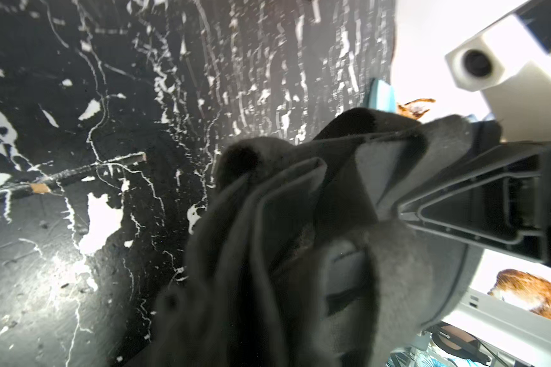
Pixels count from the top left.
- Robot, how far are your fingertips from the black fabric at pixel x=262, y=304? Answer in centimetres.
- 3.5 centimetres.
